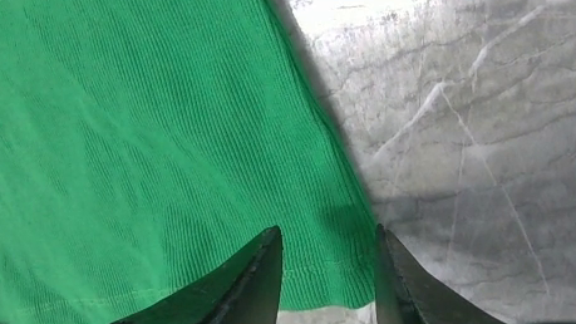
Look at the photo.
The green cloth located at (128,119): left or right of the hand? left
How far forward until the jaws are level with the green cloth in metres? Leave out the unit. 0.055
